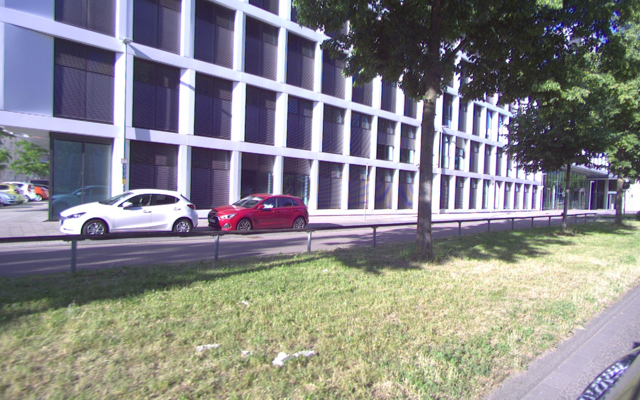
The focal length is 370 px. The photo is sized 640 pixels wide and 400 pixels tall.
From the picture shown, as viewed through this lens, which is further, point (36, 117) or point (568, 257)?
point (36, 117)

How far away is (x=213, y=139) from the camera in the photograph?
17.7 metres

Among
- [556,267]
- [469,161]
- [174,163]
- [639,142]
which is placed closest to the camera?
[556,267]

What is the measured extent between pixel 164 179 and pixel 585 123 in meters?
17.0

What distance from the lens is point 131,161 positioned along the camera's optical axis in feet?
51.1

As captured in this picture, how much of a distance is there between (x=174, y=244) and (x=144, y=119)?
7439 millimetres

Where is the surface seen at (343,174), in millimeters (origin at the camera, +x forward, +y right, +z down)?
(23991, 1504, -1575)

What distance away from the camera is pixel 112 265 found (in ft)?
21.7

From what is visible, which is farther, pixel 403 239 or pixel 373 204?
pixel 373 204

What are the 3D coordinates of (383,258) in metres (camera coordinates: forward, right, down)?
(8.42, 1.43, 1.28)

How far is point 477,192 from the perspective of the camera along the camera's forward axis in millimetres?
36431

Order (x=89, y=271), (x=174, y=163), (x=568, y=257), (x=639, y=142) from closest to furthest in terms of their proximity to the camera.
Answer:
(x=89, y=271)
(x=568, y=257)
(x=174, y=163)
(x=639, y=142)

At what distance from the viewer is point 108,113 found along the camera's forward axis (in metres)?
14.9

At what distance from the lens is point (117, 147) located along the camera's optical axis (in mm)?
14956

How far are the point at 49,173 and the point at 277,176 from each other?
1032cm

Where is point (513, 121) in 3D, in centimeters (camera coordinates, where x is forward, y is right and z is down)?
(1599, 822, -323)

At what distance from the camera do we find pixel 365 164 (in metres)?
25.0

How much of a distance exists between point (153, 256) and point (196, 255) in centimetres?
96

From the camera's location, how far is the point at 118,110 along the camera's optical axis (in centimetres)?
1502

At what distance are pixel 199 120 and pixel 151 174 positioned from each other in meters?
3.34

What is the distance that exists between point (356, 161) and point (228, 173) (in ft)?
30.3

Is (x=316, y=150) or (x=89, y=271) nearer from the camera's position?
(x=89, y=271)

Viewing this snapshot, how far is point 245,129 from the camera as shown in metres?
19.2
